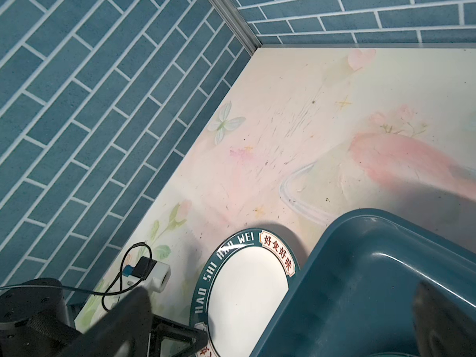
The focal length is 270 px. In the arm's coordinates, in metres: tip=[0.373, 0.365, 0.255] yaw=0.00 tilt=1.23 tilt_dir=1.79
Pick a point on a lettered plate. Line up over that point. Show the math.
Lettered plate: at (251, 271)
Where the gripper would land: (404, 351)
Offset right in the image ~ -0.182 m
Offset up in the image ~ 0.097 m
Image right, in the arm's axes = (cos(yaw), sin(yaw)) = (cos(0.00), sin(0.00)) = (1.000, 0.000)
Image up, in the arm's axes = (-sin(yaw), cos(yaw)) = (0.000, 1.000)
Move = offset right * image right + offset up * image up = -0.182 * (1.000, 0.000) + 0.097 * (0.000, 1.000) = (-0.182, 0.097) m
Target = tip + move = (0.373, 0.365) + (-0.182, 0.097) = (0.191, 0.462) m
Distance to move = sqrt((-0.182)**2 + 0.097**2) = 0.206 m
Lined up to begin with (within 0.02 m)? 0.206 >= 0.02, so no
